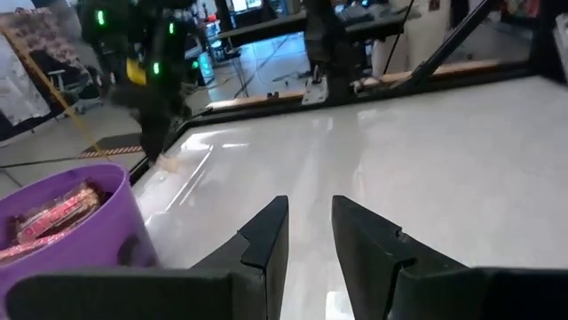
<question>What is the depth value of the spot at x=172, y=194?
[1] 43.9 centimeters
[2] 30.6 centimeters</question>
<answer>1</answer>
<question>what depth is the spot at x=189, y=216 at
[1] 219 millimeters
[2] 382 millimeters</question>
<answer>2</answer>
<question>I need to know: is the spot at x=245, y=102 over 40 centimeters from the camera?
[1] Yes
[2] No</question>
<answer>1</answer>
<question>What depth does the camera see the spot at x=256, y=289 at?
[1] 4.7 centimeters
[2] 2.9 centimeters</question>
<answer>1</answer>
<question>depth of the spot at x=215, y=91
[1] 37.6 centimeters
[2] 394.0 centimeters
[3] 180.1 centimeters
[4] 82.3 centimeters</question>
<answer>2</answer>
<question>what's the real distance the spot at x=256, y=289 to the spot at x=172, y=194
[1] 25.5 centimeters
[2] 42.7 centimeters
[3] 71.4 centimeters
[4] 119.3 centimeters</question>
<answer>2</answer>
